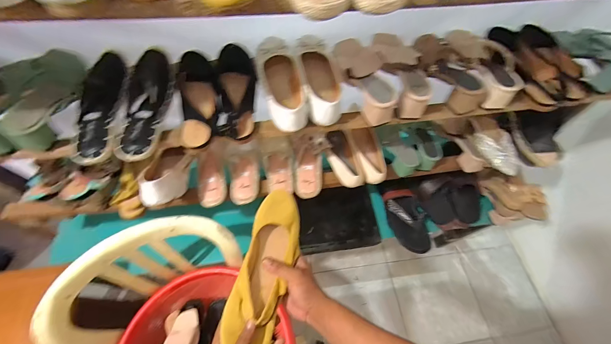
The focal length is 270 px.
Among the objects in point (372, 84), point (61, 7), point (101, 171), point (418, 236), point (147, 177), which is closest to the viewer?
point (61, 7)

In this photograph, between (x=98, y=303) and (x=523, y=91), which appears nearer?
(x=523, y=91)

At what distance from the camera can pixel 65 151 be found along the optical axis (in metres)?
0.458

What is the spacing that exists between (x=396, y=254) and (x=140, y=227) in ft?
4.007

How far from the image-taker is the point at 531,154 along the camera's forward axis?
2.354ft

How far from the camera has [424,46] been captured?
23.62 inches

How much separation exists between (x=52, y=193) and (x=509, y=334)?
182.6 cm

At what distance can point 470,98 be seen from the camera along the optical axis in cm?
53.4

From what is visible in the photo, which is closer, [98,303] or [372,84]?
[372,84]

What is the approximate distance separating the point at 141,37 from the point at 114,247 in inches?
21.76

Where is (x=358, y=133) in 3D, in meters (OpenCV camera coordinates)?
(0.152, -0.112, 0.775)

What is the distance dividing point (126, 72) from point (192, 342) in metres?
0.676

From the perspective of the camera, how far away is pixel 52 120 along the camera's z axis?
0.465 meters

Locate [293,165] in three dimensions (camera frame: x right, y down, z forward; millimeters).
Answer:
(-33, -18, 720)

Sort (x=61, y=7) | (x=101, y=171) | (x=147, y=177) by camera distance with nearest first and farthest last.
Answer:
(x=61, y=7)
(x=147, y=177)
(x=101, y=171)

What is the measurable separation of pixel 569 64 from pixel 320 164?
0.604m

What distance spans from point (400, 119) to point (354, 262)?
101.1cm

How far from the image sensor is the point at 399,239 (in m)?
0.844

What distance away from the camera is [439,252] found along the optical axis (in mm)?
1441

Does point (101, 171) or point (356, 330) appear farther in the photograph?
point (101, 171)

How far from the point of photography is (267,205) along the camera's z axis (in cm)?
49.3

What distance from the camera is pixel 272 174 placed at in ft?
2.331

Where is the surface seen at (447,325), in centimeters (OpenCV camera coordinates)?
(66.8, 72.4, 126.0)
